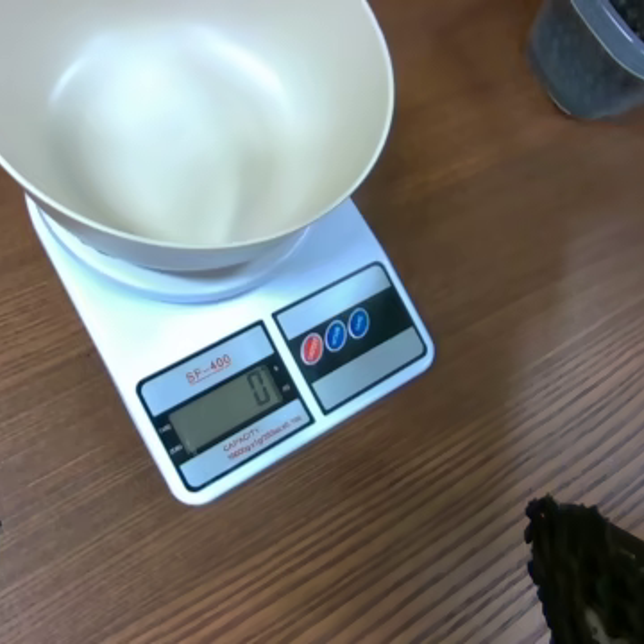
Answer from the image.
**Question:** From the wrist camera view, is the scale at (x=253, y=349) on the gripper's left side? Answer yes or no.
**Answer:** yes

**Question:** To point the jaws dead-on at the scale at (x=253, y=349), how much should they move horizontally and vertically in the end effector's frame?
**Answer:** left: 1.1 centimetres and down: 6.1 centimetres

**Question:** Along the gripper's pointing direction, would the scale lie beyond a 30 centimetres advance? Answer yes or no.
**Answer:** no

